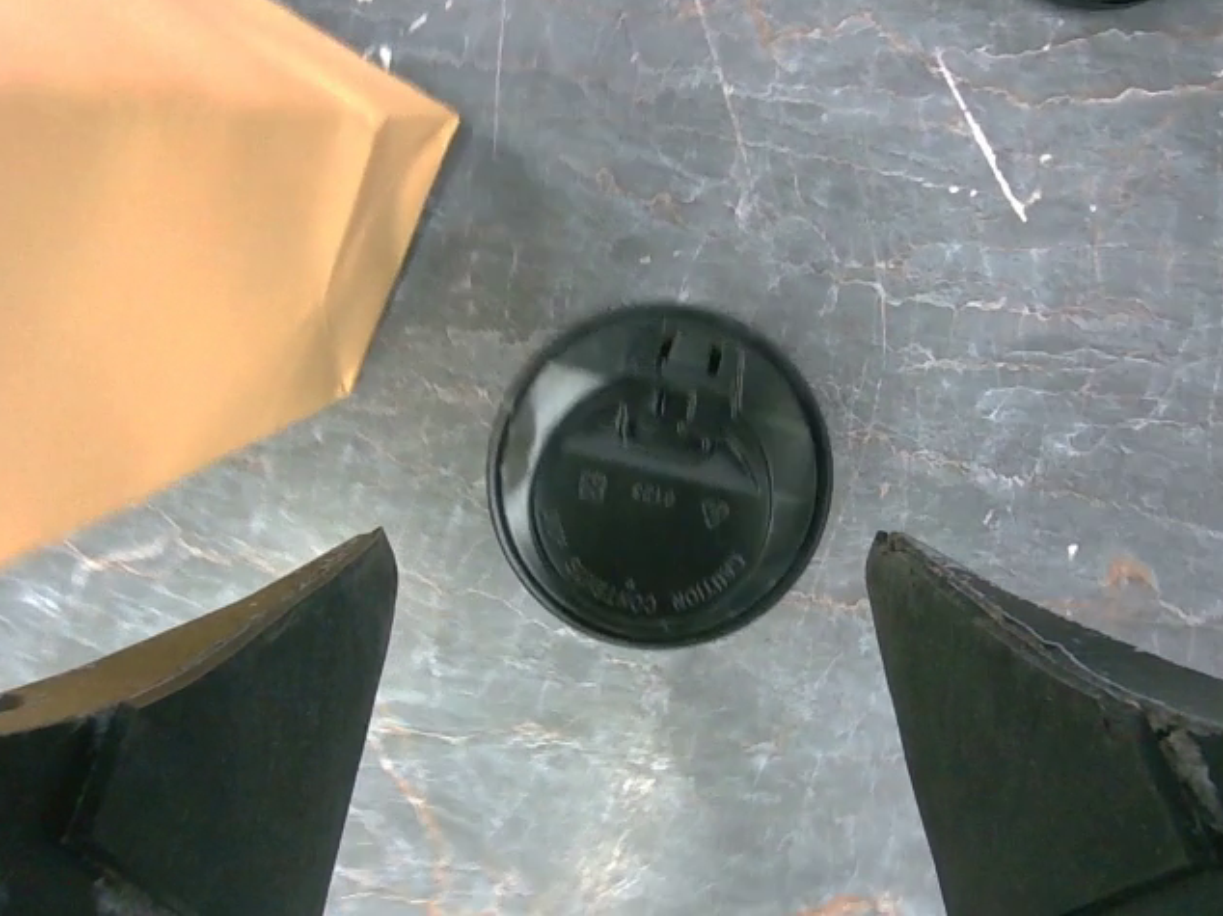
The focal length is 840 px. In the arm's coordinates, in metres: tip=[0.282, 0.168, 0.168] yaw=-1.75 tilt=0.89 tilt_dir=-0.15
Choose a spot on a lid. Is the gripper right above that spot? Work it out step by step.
Lid: at (662, 438)
Where the gripper would land: (639, 525)
Gap right in the image ≈ 0.005 m
Gap up in the image ≈ 0.020 m
Image right, in the arm's axes = (cos(yaw), sin(yaw)) = (cos(-1.75), sin(-1.75)) = (-0.178, -0.984)
Image up, in the arm's axes = (-sin(yaw), cos(yaw)) = (0.984, -0.178)
Move = gap right * image right + gap up * image up = 0.005 * (-0.178, -0.984) + 0.020 * (0.984, -0.178) = (0.019, -0.008) m
Goal = tip + move = (0.282, 0.168) + (0.019, -0.008) = (0.301, 0.160) m
Distance to move = sqrt(0.019^2 + (-0.008)^2) = 0.021 m
Lined up (within 0.02 m)? 0.021 >= 0.02, so no
